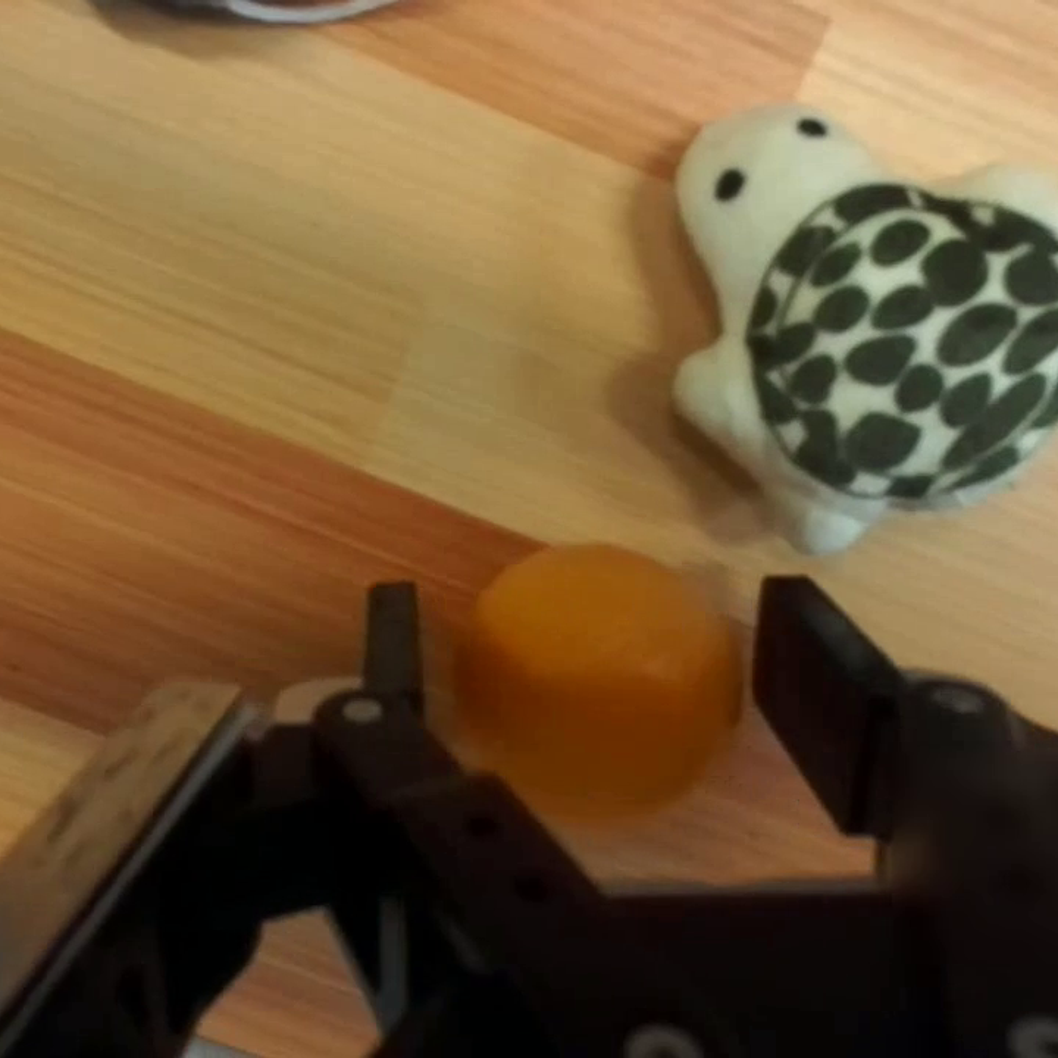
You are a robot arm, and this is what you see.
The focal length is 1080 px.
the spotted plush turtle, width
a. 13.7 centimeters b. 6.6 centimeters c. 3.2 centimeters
b. 6.6 centimeters
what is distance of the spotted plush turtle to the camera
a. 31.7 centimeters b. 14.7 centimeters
b. 14.7 centimeters
